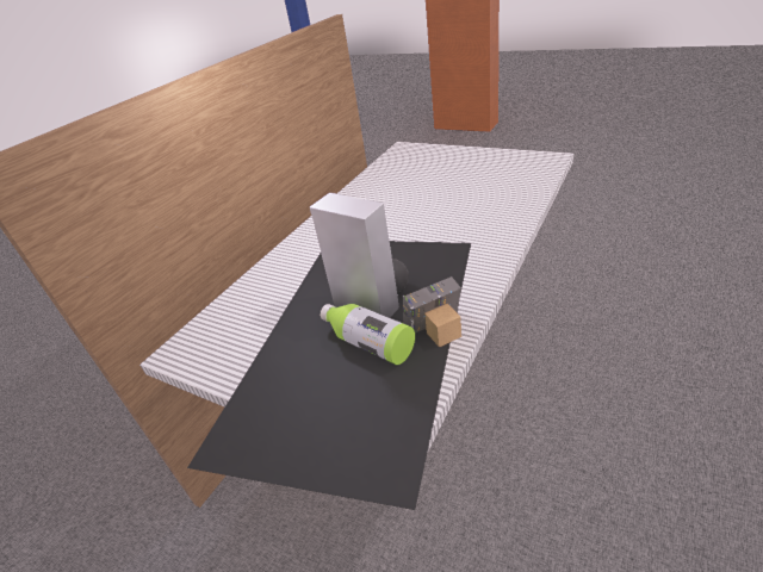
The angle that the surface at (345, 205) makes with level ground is 0°.
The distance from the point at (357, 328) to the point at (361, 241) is 14.5 centimeters.
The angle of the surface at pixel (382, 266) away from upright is 0°.
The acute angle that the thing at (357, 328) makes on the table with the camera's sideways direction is 38°.
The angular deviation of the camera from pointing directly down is 53°.
